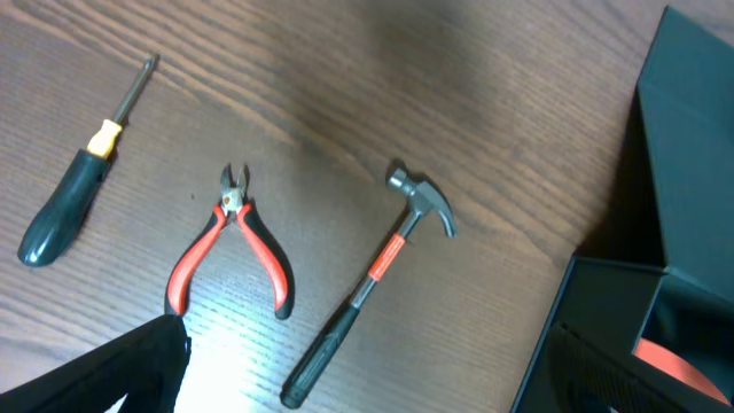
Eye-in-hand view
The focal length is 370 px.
To carry the hammer at (427, 200) over to the dark-handled screwdriver at (54, 227), should the arm head toward the right side of the frame? Return JSON. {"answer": "no"}
If air were blown at the dark-handled screwdriver at (54, 227) from the outside inward toward the photo's middle, which way would the dark-handled screwdriver at (54, 227) be pushed, right or left? Return JSON. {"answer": "right"}
